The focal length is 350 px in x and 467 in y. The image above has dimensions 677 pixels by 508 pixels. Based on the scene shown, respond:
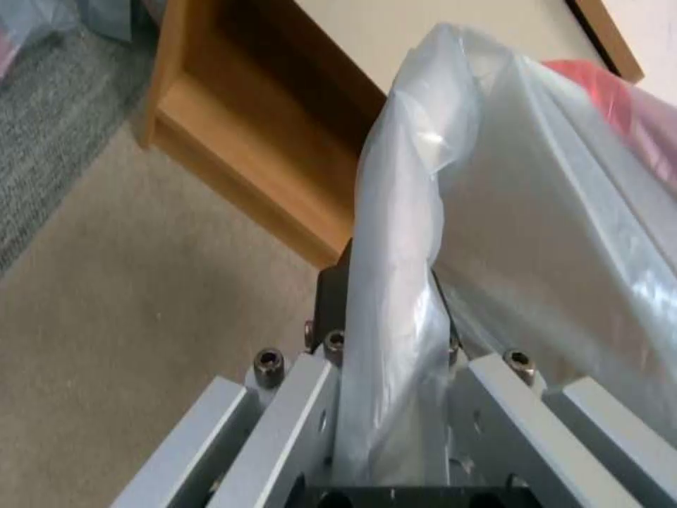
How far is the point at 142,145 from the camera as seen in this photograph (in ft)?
1.555

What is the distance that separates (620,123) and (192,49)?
0.514 meters

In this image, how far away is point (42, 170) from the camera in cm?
40.1

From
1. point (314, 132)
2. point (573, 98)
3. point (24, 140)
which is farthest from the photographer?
point (314, 132)

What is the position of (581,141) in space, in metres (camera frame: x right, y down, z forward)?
(0.070, -0.024, 0.099)

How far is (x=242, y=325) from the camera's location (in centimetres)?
47.7

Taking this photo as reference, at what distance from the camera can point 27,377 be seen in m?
0.332

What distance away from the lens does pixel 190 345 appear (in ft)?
1.405

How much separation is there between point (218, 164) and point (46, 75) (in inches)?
8.94

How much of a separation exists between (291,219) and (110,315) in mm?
242

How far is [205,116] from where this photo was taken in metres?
0.474

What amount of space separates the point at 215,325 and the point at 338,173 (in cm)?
27.9

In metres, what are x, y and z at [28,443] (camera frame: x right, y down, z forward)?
(-0.283, 0.130, 0.315)

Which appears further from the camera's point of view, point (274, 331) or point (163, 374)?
point (274, 331)

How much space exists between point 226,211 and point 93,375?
0.231m

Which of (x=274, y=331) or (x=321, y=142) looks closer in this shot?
(x=274, y=331)

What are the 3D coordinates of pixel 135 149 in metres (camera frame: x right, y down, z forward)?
(-0.277, -0.107, 0.471)

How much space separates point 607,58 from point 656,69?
4.6 cm

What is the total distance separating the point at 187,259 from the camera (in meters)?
0.462

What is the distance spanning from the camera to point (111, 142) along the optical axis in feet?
1.500

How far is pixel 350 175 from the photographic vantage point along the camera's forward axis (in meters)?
0.622

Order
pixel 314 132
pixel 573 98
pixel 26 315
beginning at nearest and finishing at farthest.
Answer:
1. pixel 573 98
2. pixel 26 315
3. pixel 314 132
